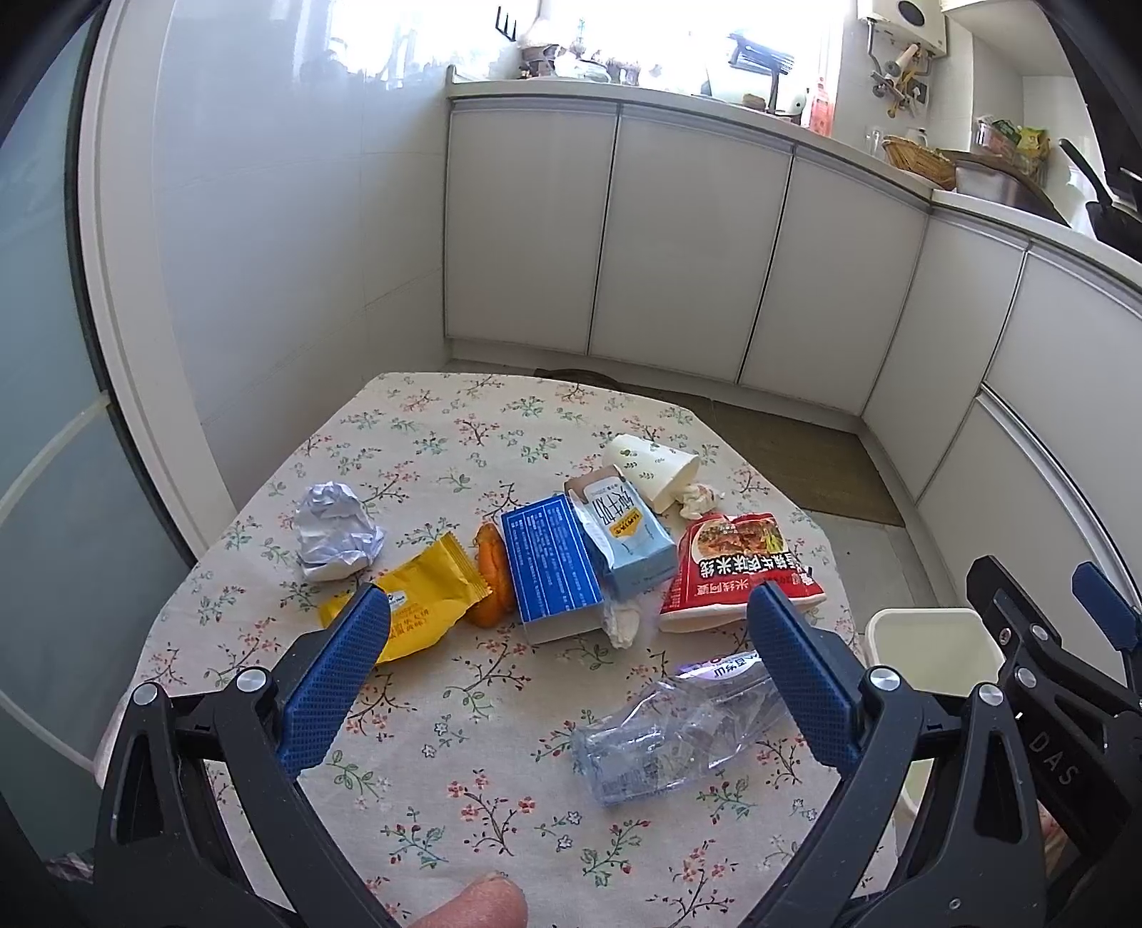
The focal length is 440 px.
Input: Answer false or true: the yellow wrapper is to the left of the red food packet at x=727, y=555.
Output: True
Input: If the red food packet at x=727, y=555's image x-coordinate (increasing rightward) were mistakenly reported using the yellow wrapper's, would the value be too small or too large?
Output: Too small
